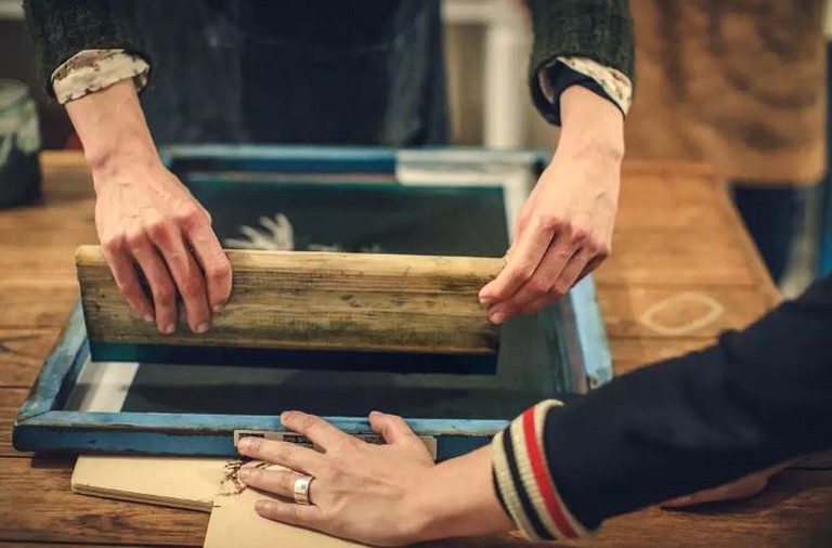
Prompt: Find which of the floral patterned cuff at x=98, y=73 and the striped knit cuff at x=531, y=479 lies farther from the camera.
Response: floral patterned cuff

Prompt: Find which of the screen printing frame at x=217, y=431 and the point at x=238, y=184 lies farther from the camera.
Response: point at x=238, y=184

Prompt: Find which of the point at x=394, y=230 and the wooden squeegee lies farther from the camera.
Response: point at x=394, y=230

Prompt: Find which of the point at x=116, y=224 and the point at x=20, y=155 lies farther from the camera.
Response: point at x=20, y=155

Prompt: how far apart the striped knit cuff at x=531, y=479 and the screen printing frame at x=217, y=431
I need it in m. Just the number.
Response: 0.27

